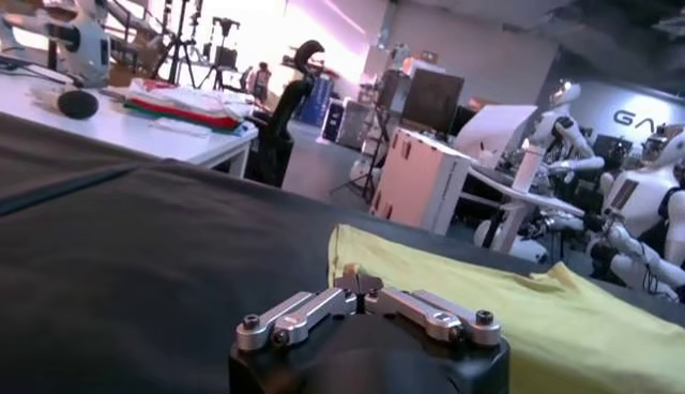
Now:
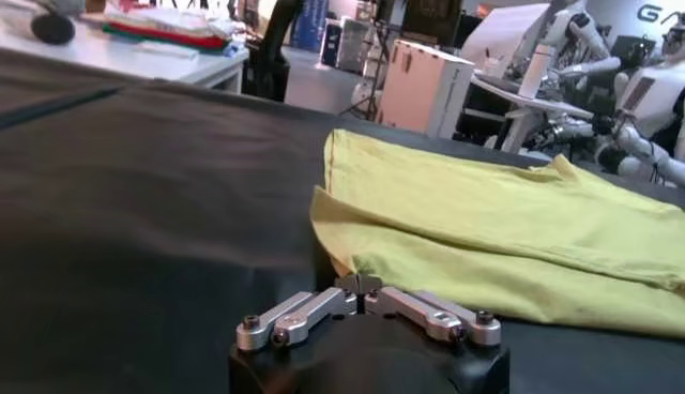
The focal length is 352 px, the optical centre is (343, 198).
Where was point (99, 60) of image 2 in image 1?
[116, 136]
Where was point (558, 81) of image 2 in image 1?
[547, 174]
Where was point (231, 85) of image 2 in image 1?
[238, 160]
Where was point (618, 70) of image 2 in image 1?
[602, 169]
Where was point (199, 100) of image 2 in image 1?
[207, 184]
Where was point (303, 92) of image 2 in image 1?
[303, 165]
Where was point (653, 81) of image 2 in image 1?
[637, 184]
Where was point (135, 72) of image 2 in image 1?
[148, 150]
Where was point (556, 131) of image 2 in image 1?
[547, 222]
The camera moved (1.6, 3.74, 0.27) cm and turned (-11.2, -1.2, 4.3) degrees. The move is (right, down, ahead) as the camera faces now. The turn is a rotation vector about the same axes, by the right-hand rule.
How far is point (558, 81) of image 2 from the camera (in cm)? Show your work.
Match in image 1: (547, 174)
Lens distortion: small
With the camera's turn undone = (547, 174) rotated by (11.2, 1.2, -4.3) degrees = (560, 86)
Parallax in y = 86 - 81 = 5 px, too small to triangulate
Estimated depth ≈ 252.0 cm
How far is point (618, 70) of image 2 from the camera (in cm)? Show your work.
Match in image 1: (602, 169)
Lens distortion: small
With the camera's turn undone = (602, 169) rotated by (11.2, 1.2, -4.3) degrees = (619, 75)
Parallax in y = 75 - 70 = 5 px, too small to triangulate
Estimated depth ≈ 236.4 cm
